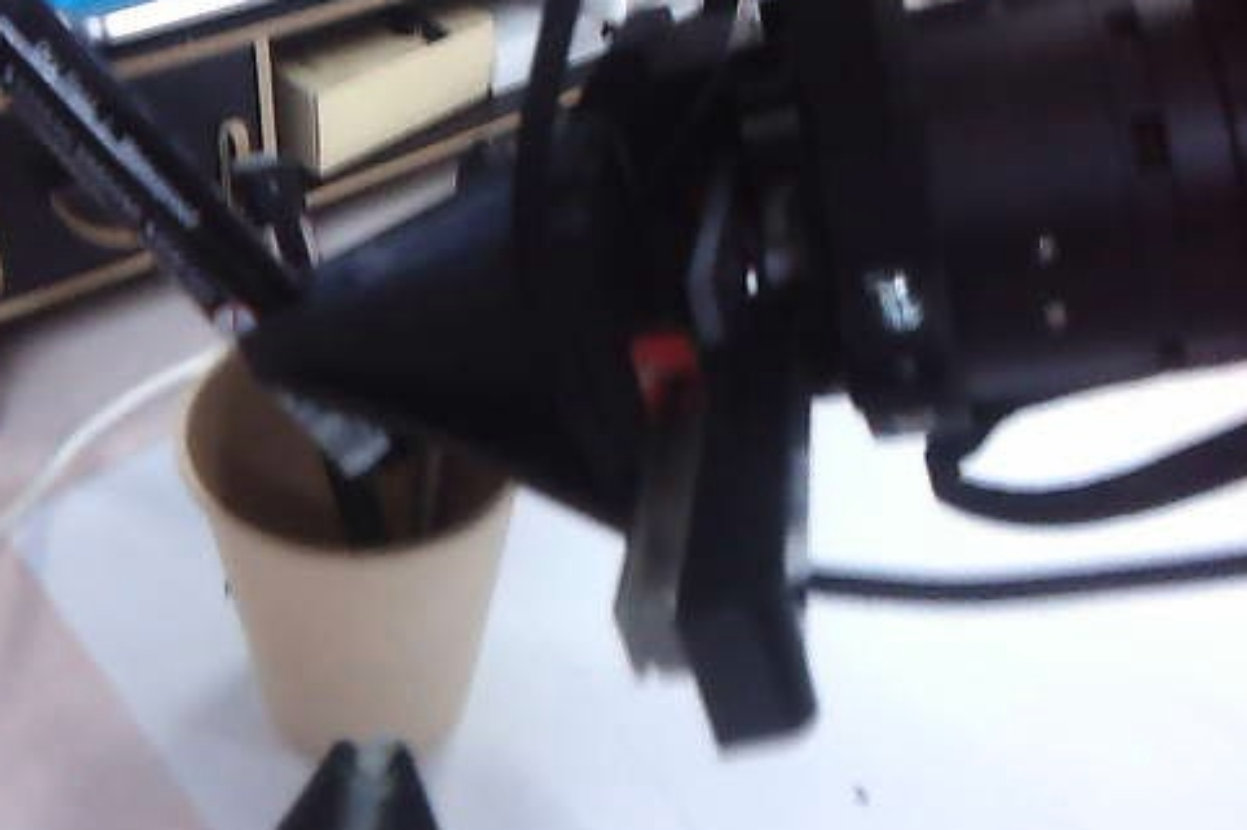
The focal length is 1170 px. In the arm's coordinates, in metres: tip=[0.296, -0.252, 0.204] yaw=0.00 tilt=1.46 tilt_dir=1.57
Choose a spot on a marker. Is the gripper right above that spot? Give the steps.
Marker: at (27, 53)
Going straight down, the gripper lands: below the picture
Gap right in the picture ~ -0.067 m
Gap up in the picture ~ 0.122 m
Picture right, in the arm's axes = (cos(yaw), sin(yaw)) = (cos(0.00), sin(0.00)) = (1.000, 0.000)
Picture up, in the arm's axes = (-sin(yaw), cos(yaw)) = (0.000, 1.000)
Move = gap right * picture right + gap up * picture up = -0.067 * (1.000, 0.000) + 0.122 * (0.000, 1.000) = (-0.067, 0.122) m
New position = tip + move = (0.296, -0.252) + (-0.067, 0.122) = (0.229, -0.130) m
Distance to move = sqrt((-0.067)**2 + 0.122**2) = 0.139 m
Lined up (within 0.02 m)? 0.139 >= 0.02, so no
